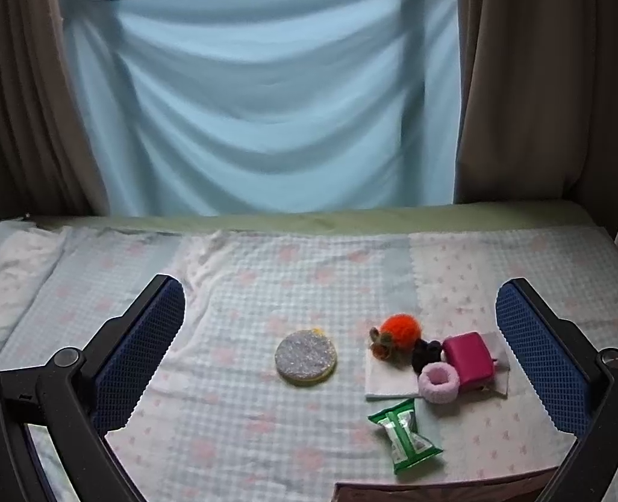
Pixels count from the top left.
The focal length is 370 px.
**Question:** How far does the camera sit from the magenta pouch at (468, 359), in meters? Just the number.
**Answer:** 0.548

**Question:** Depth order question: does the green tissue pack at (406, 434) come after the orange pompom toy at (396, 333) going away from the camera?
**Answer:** No.

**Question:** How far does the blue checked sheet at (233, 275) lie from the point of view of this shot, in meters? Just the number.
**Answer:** 0.822

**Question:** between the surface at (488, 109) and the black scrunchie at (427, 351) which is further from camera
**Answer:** surface at (488, 109)

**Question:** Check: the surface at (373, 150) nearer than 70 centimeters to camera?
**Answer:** No.

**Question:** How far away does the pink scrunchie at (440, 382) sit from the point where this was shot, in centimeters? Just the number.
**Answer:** 53.9

